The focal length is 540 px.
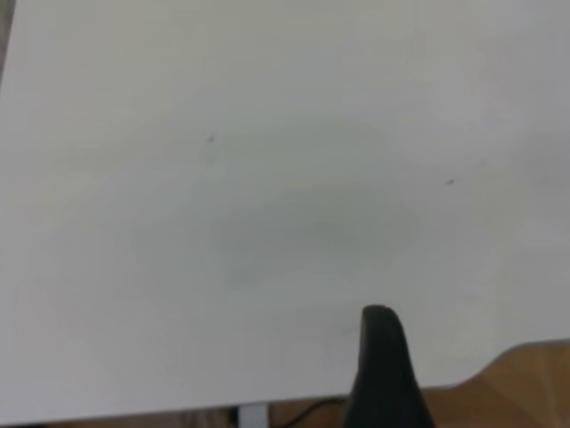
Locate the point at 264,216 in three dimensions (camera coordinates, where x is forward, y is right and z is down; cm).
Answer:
(45.9, -2.3, -0.4)

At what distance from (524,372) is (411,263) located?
10.9cm

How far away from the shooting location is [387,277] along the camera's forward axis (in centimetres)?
42.8

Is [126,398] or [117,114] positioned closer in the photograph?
[126,398]

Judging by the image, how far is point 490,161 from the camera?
0.454 m

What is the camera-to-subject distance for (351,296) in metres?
0.425

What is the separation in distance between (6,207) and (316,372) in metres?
0.311

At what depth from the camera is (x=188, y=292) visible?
1.449 feet

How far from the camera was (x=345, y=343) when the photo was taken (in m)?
0.413

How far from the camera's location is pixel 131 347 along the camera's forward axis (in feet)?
1.413

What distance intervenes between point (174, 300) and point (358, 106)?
23.2cm

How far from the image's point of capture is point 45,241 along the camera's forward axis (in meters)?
0.474

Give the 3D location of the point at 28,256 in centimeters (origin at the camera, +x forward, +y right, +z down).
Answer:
(47.1, -22.5, 3.1)

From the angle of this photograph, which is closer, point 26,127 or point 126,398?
point 126,398

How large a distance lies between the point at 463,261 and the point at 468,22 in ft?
0.756

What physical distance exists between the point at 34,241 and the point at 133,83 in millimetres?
172

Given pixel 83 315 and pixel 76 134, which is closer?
pixel 83 315

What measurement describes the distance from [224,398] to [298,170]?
195mm

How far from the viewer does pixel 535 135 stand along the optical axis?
0.458 meters

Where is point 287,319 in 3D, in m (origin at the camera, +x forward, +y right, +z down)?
(0.424, -0.003, 0.077)

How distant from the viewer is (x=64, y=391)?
1.390 ft
